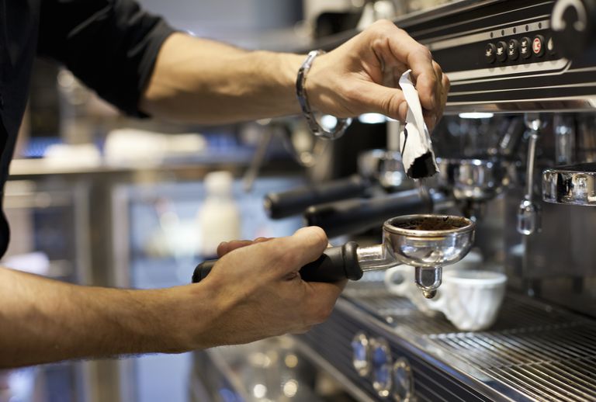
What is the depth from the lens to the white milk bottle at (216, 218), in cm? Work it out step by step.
Opposite edges: (206, 175), (215, 253)
Actual span across the view: about 20.5 cm
Span in pixels = sqrt((215 - 206)^2 + (253 - 175)^2) = 79 px
Focal length: about 670 px
Depth = focal length * actual span / span in pixels = 670 * 20.5 / 79 = 173.9 cm
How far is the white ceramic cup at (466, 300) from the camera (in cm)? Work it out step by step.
Opposite edges: (426, 302), (503, 302)
Actual span across the view: about 9.7 cm
Span in pixels = 503 - 426 = 77 px
Depth = focal length * actual span / span in pixels = 670 * 9.7 / 77 = 84.4 cm
